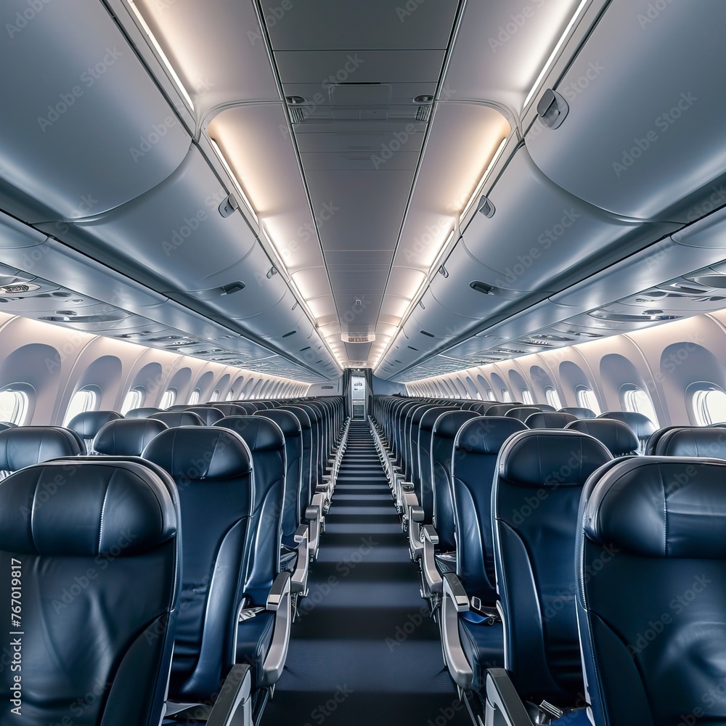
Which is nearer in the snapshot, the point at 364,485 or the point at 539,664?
the point at 539,664

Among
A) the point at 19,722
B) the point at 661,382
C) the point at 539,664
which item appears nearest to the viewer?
the point at 19,722

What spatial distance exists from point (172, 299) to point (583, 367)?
7690 millimetres

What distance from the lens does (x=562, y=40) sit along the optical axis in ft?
6.85

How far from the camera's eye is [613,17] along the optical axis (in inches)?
53.8

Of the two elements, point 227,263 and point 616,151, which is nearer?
point 616,151

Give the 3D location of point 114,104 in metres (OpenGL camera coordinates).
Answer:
(-0.92, 0.96, -1.61)

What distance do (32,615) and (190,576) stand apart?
876mm

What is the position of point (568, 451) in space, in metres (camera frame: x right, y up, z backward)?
(1.02, -0.44, -2.16)

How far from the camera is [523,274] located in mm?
3504

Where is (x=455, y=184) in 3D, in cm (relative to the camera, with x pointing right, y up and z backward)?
(82, 158, -385)

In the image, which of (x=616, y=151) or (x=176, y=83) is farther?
(x=176, y=83)

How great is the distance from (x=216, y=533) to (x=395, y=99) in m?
2.56

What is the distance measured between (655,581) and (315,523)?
356cm

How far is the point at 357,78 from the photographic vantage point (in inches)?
88.7

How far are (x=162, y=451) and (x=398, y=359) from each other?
39.1 ft

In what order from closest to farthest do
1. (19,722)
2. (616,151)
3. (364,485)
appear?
1. (19,722)
2. (616,151)
3. (364,485)

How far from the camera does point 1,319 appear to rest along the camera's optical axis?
5.62 metres

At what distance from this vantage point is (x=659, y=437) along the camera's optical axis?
317cm

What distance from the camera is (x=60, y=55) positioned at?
1343mm

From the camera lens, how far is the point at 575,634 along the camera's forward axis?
215 centimetres

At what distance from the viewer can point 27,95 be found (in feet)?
4.61

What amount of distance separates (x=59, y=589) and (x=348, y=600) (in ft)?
10.1
